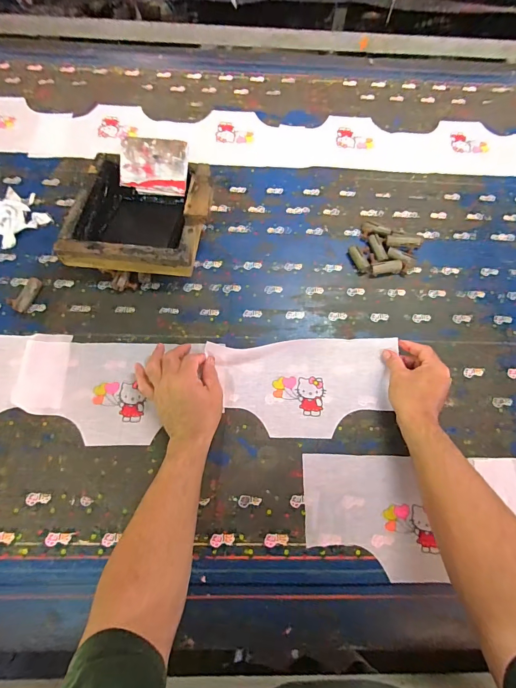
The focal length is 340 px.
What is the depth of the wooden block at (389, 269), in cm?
63.8
